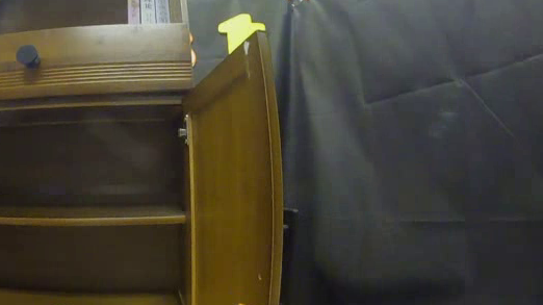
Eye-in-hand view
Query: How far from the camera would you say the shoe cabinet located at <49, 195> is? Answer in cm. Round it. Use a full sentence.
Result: The estimated depth of the shoe cabinet located at <49, 195> from the camera is 73cm.
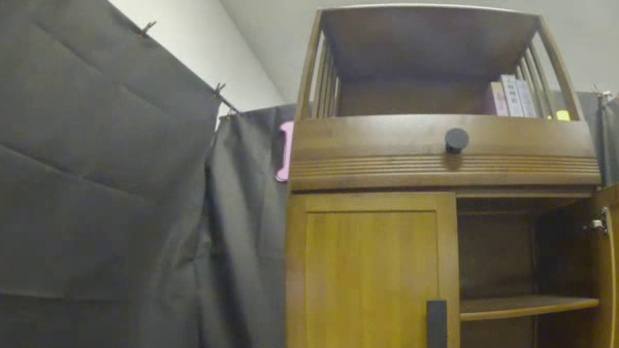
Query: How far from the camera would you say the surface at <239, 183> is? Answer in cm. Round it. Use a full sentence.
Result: The estimated depth of the surface at <239, 183> from the camera is 110cm.
